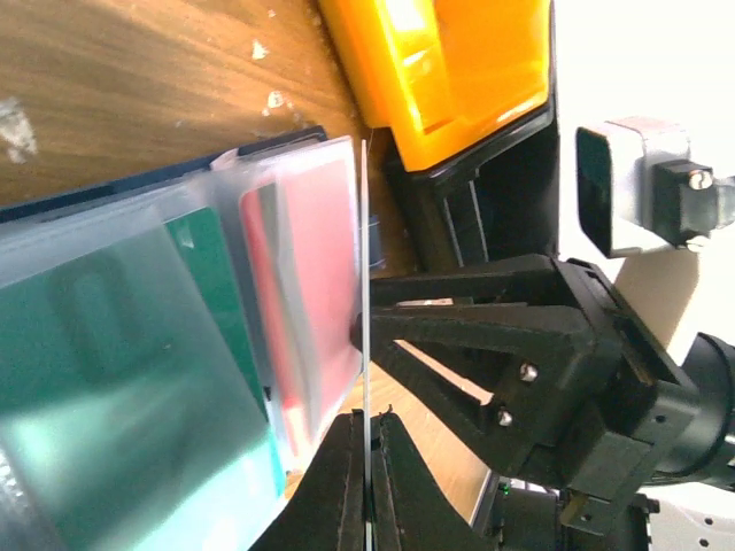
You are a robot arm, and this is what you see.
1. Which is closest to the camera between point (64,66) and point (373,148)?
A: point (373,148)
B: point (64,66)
B
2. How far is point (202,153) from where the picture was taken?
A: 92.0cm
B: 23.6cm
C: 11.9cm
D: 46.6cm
C
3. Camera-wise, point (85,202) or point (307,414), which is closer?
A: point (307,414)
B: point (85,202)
B
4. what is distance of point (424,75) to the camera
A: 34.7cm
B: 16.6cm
B
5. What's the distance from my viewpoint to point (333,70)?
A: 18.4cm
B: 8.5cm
A
